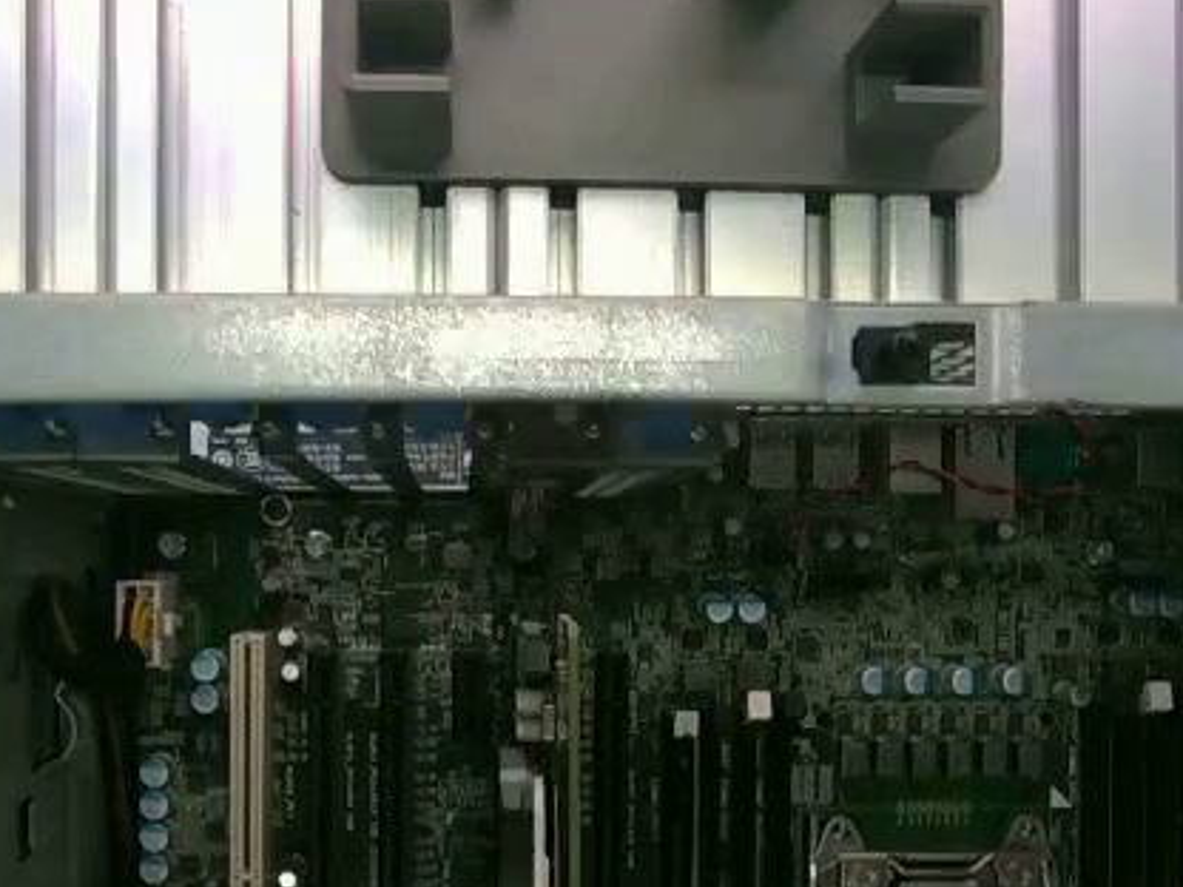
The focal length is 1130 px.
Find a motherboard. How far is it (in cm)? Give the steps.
Position in the image: (720, 726)
Endpoints: (139, 768), (1083, 777)
Span in the image = √((1083 − 139)² + (777 − 768)²) = 944 px
Physical span ≈ 27.3 cm
Depth = focal length × physical span ÷ span in the image = 1130 × 27.3 ÷ 944 = 32.7 cm
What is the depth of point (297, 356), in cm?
17.2
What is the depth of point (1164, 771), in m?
0.329
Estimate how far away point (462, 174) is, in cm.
33.9
